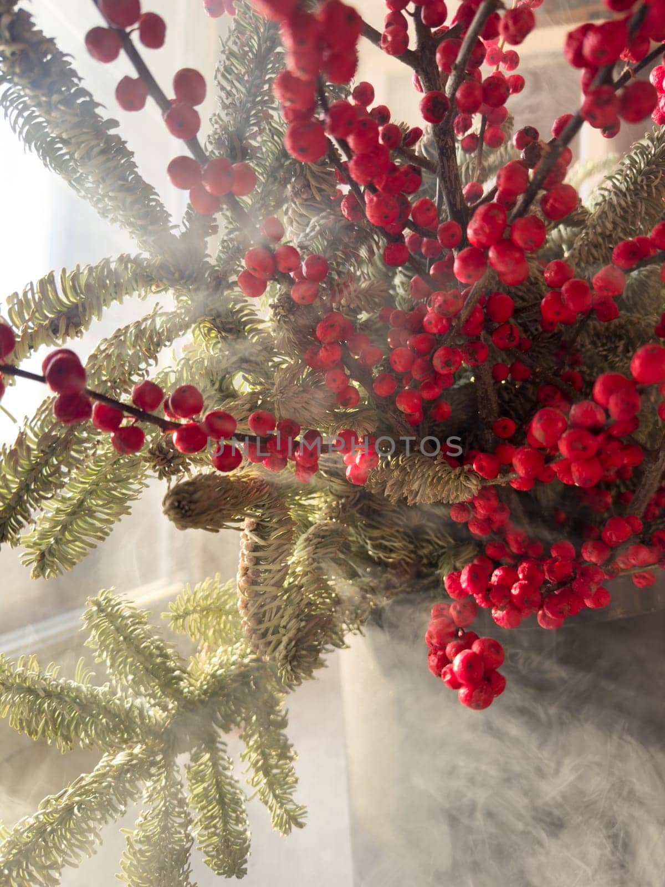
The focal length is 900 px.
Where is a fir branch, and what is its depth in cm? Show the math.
Position in the image: (246, 88)
Opposite edges: (238, 159), (255, 13)
Size in the image = √((255 − 238)² + (159 − 13)²) = 147 px
Actual size ≈ 4.8 cm
Depth = focal length × actual size ÷ size in the image = 900 × 4.8 ÷ 147 = 29.4 cm
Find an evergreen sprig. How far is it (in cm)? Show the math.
Position in the image: (218, 810)
Opposite edges: (208, 737), (230, 876)
Size in the image = √((230 − 208)² + (876 − 737)²) = 141 px
Actual size ≈ 5.6 cm
Depth = focal length × actual size ÷ size in the image = 900 × 5.6 ÷ 141 = 35.7 cm
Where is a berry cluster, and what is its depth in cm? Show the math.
Position in the image: (464, 654)
Opposite edges: (438, 603), (489, 705)
Size in the image = √((489 − 438)² + (705 − 603)²) = 114 px
Actual size ≈ 3.9 cm
Depth = focal length × actual size ÷ size in the image = 900 × 3.9 ÷ 114 = 30.8 cm
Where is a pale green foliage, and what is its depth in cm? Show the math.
Position in the image: (73, 300)
Opposite edges: (13, 326), (144, 268)
Size in the image = √((144 − 13)² + (326 − 268)²) = 143 px
Actual size ≈ 4.6 cm
Depth = focal length × actual size ÷ size in the image = 900 × 4.6 ÷ 143 = 29.0 cm
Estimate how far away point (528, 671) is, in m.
0.36
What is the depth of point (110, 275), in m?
0.29
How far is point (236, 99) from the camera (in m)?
0.29
